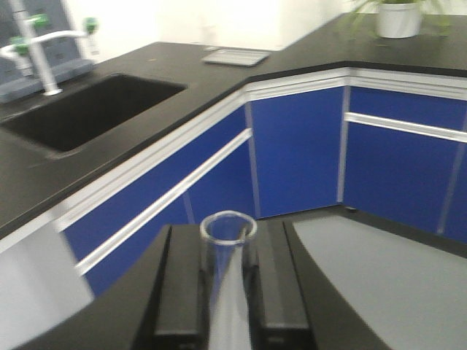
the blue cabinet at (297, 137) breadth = 13.1 inches
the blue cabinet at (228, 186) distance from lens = 52.5 inches
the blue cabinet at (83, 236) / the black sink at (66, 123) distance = 22.6 inches
